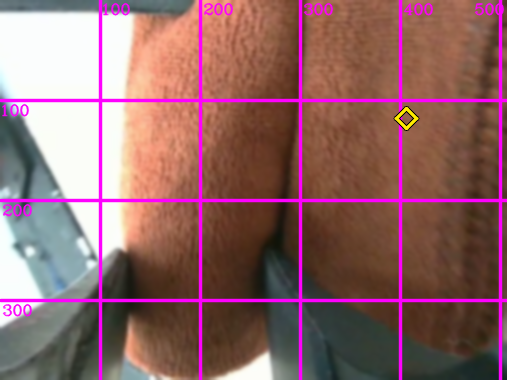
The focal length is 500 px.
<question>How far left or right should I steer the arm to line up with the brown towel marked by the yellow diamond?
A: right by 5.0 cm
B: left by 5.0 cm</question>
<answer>A</answer>
